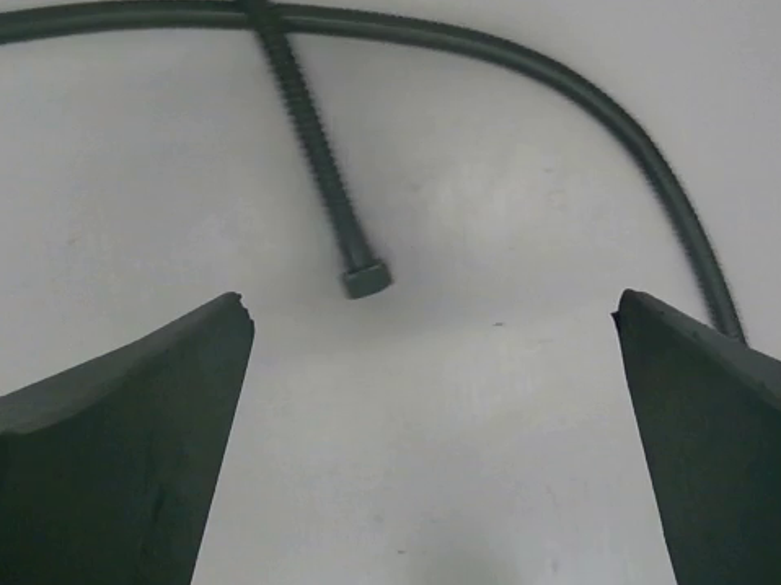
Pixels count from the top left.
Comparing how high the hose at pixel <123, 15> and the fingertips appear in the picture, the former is higher.
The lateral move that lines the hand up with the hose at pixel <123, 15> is 14.2 cm to the left.
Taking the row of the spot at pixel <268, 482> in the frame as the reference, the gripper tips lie above it.
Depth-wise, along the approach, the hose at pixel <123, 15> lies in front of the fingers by 17.5 cm.
